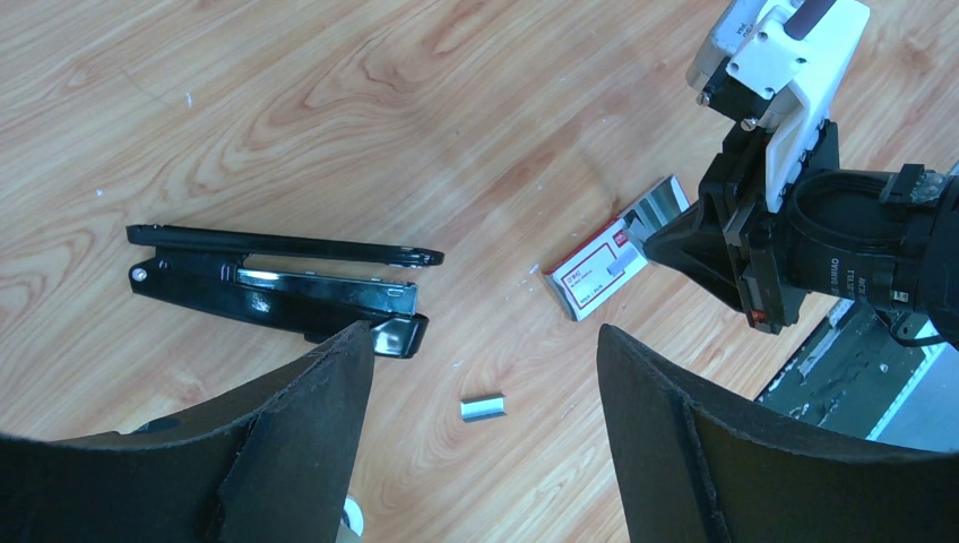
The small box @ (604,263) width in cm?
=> 4.0 centimeters
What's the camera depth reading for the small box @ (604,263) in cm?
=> 33.0 centimeters
